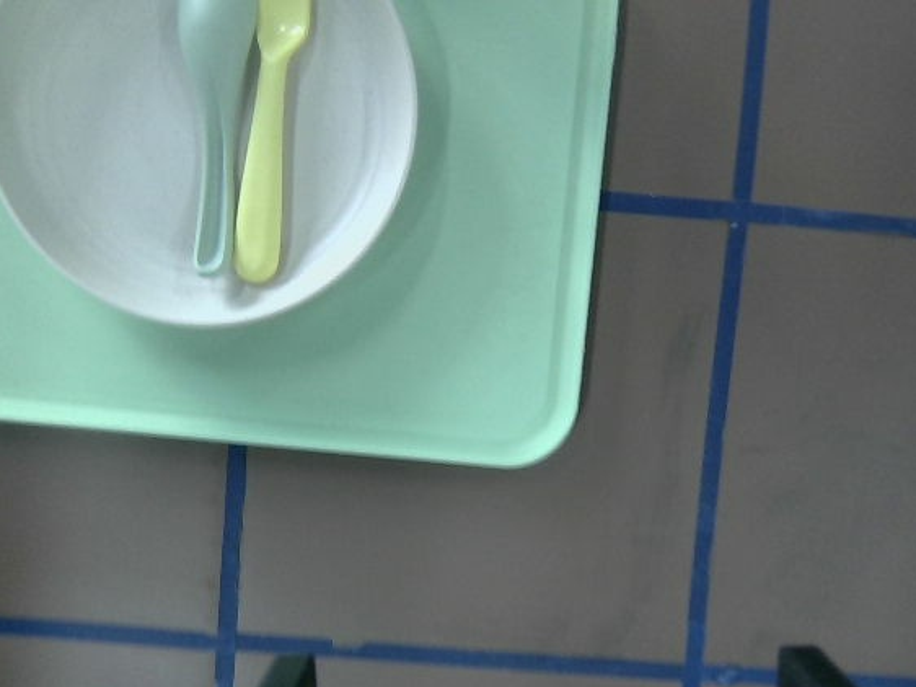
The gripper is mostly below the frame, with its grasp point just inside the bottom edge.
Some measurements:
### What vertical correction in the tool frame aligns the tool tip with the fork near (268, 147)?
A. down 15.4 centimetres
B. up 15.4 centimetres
B.

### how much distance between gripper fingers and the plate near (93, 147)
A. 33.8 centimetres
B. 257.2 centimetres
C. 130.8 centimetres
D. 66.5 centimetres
A.

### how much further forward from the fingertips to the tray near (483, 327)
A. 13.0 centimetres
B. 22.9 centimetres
B.

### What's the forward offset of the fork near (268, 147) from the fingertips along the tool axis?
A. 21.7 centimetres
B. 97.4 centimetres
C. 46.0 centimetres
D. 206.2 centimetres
A.

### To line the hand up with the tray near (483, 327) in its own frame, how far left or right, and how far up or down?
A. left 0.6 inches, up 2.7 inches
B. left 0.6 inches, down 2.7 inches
A.

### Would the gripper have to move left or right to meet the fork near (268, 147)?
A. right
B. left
B.

